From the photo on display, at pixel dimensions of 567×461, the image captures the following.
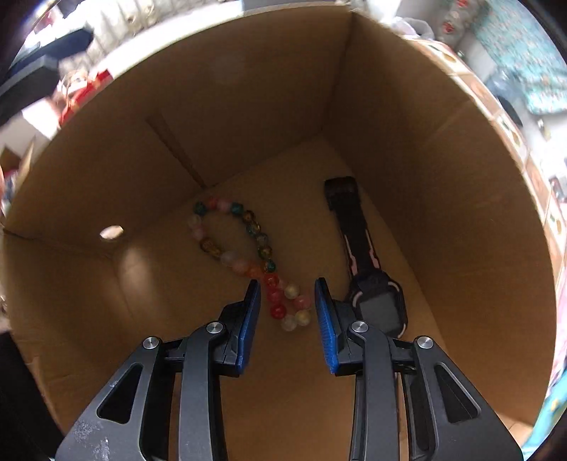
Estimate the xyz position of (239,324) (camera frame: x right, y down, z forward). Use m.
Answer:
(-0.020, 0.037, 0.081)

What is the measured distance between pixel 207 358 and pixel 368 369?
0.169 feet

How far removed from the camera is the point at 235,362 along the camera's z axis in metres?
0.06

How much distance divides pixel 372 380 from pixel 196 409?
51 millimetres

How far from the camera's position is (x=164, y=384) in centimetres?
5.4

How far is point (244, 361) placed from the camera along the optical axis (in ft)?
0.22

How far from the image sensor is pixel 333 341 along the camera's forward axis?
73 millimetres

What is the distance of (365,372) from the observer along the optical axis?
5.5 centimetres

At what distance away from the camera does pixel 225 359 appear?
63 mm

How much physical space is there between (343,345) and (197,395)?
0.05 m

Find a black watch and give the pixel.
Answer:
[379, 301]

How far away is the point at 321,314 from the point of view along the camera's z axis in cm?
9.6

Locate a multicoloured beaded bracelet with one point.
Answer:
[234, 255]

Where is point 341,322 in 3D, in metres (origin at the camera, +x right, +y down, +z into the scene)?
(0.022, 0.036, 0.083)

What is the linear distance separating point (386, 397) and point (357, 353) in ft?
0.08

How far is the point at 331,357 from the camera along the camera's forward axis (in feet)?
0.23
